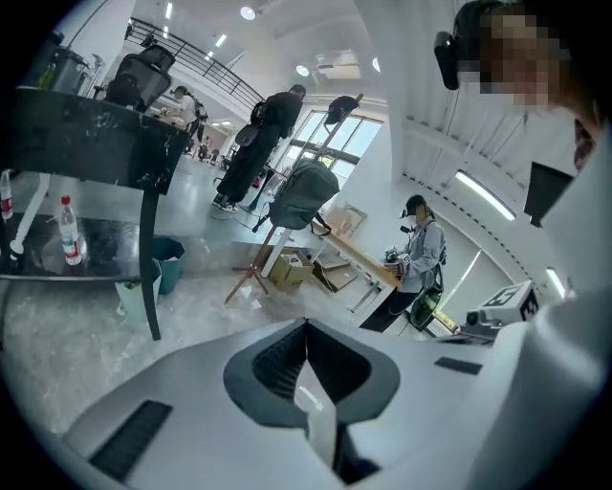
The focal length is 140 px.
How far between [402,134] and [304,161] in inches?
96.98

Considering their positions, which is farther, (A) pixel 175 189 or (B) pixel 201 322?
(A) pixel 175 189

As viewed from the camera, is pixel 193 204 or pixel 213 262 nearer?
pixel 213 262

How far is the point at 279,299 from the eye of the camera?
1.29 m

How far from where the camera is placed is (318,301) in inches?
62.77

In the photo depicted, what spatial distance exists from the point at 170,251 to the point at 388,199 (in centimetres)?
418.4

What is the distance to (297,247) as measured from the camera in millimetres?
1874

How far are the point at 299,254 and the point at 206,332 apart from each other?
1.28 m

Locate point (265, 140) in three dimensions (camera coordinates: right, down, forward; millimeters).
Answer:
(-378, -1030, 1176)

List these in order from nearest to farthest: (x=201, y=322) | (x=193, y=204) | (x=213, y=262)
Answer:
(x=201, y=322)
(x=213, y=262)
(x=193, y=204)

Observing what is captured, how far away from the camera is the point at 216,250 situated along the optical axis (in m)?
1.01

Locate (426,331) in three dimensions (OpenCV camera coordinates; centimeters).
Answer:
(281.0, 194.6, 244.1)

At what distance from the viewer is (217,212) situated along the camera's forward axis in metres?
1.39

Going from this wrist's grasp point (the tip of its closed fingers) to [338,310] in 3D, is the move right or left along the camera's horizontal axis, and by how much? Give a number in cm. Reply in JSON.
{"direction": "right", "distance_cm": 39.0}

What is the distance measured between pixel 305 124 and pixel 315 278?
6673mm

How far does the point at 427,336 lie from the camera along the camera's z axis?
7.461 ft

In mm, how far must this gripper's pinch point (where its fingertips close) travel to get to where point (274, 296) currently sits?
1278

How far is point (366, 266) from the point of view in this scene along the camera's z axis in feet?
3.00

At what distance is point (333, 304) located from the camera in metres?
1.70

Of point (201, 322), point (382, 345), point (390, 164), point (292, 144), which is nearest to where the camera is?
point (382, 345)

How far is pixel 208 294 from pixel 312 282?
1.29 meters

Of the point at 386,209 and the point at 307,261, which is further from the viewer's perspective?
the point at 386,209

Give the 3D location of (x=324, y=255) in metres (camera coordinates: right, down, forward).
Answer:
(0.376, 0.150, 2.702)

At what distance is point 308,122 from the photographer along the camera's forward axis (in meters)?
5.17

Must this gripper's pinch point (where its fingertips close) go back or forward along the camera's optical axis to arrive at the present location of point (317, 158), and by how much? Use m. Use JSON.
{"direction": "forward", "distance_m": 0.725}

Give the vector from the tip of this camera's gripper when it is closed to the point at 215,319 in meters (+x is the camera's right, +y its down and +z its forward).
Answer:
(-0.568, 0.400, 0.659)

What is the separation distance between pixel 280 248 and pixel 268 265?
227 millimetres
